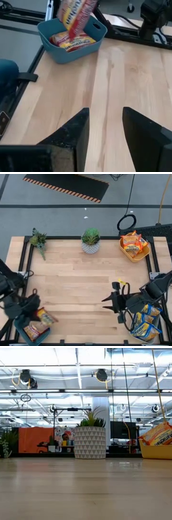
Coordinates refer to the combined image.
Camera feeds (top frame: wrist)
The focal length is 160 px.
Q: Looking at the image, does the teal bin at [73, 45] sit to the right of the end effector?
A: no
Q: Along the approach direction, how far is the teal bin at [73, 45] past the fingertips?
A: 15.7 inches
